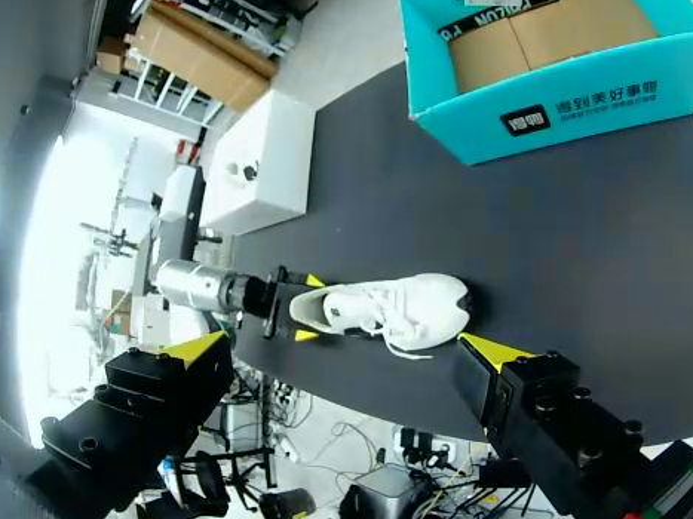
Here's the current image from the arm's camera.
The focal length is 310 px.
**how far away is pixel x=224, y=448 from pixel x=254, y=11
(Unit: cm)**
422.3 centimetres

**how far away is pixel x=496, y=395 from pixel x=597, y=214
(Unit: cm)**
35.2 centimetres

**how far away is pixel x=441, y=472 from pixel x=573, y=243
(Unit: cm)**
108.6 centimetres

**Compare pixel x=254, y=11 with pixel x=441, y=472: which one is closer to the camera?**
pixel x=441, y=472

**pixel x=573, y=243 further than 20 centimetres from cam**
yep

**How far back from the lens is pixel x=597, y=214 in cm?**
29.7 centimetres

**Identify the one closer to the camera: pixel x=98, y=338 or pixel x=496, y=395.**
pixel x=496, y=395

